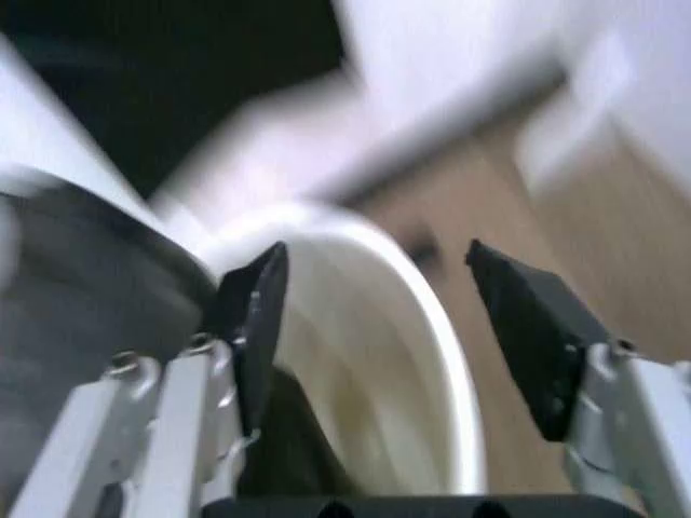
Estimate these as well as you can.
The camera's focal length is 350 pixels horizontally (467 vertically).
I want to know how far the point at (511, 176) is from the camera.
[A] 57 cm
[B] 36 cm
[A] 57 cm
I want to know how far the point at (211, 52) is from the camera.
[A] 54 cm
[B] 38 cm
[B] 38 cm
I want to know how far the point at (464, 272) is from the camera.
[A] 83 cm
[B] 52 cm
[B] 52 cm
